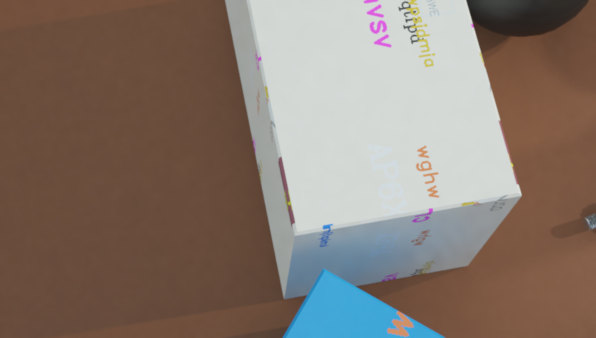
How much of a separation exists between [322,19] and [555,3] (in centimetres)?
9.4

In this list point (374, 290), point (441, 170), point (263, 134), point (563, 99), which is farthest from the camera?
point (563, 99)

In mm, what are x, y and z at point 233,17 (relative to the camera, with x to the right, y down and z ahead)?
(-23, -53, 367)

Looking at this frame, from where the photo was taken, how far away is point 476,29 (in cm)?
39.5

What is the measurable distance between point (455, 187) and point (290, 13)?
0.071 meters

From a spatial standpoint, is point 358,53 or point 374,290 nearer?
point 358,53

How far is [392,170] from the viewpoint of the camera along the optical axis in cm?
29.2

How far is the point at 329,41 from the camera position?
1.001ft

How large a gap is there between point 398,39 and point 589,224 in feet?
0.349

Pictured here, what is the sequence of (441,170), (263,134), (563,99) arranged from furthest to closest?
(563,99) → (263,134) → (441,170)

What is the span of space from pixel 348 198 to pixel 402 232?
24 mm

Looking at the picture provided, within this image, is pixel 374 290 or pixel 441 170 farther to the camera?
pixel 374 290

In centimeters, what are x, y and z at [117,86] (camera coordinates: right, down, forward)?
(-6.6, -3.0, 37.9)

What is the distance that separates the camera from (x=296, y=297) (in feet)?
1.166

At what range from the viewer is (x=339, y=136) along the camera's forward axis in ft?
0.967

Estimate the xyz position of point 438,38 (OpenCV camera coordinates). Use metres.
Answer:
(0.041, -0.038, 0.307)

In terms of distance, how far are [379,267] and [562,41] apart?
0.123 m

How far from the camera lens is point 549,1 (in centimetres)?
35.4

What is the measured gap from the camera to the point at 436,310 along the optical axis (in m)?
0.356

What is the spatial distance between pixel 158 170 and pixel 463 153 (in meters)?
0.121

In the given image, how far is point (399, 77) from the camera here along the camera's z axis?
302 millimetres

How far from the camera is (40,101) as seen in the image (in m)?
0.376
